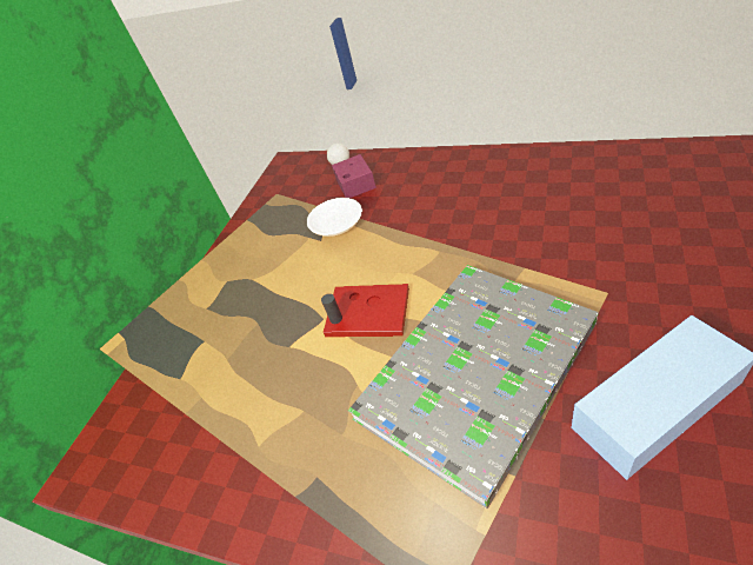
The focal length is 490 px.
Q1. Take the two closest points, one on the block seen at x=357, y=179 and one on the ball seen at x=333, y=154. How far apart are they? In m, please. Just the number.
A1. 0.022

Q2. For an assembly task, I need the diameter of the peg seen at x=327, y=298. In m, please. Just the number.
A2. 0.016

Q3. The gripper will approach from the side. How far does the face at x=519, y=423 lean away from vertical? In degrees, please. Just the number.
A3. 90

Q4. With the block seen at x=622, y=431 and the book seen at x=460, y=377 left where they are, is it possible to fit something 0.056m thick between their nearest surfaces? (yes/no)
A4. No.

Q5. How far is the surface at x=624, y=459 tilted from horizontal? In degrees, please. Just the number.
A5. 90

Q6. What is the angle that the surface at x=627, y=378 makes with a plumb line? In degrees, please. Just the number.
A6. 90

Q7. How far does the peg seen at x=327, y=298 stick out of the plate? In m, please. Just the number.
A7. 0.038

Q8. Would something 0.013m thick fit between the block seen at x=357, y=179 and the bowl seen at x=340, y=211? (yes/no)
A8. Yes.

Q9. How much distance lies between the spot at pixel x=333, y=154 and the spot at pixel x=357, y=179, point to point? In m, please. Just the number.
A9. 0.093

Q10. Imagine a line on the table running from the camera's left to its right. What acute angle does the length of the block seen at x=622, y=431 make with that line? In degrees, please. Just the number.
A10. 32

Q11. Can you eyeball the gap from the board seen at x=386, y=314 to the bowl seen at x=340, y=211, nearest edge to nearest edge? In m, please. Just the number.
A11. 0.100

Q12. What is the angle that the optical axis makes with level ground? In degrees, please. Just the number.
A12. 45

